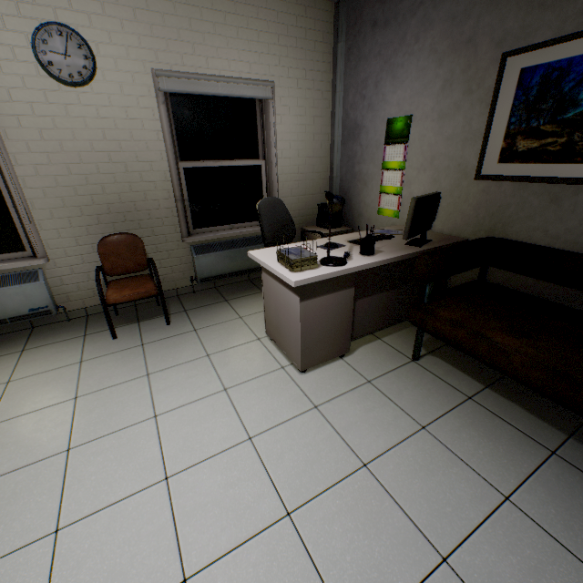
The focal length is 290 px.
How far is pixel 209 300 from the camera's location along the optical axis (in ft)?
12.1

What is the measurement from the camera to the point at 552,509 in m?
1.44

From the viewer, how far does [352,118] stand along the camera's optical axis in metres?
3.68

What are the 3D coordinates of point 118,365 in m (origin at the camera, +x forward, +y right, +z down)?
(2.54, -1.50, 0.65)

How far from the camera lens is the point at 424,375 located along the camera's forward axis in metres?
2.33

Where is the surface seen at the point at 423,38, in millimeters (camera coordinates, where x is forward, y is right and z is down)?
(2707, 1222, -2348)

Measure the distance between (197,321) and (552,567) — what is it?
303 centimetres

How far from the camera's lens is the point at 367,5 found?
3.13m

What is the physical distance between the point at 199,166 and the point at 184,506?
336 cm

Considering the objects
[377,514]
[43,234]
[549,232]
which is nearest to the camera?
[377,514]

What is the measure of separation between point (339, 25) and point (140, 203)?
10.3 feet

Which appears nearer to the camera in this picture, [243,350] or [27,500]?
[27,500]

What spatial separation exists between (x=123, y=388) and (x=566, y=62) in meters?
3.89

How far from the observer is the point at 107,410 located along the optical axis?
2084 mm

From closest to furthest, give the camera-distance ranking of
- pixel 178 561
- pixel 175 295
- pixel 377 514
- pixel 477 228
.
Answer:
1. pixel 178 561
2. pixel 377 514
3. pixel 477 228
4. pixel 175 295

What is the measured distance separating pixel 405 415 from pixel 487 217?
187cm

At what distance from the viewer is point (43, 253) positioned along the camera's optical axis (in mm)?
2975

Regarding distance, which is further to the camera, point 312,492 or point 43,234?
point 43,234

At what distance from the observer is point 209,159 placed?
362 cm

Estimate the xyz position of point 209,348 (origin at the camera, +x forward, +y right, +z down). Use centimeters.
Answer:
(274, -77, 54)

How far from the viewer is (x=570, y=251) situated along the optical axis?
2.05m

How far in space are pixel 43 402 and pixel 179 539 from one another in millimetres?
1588

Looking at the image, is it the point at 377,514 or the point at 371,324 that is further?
the point at 371,324
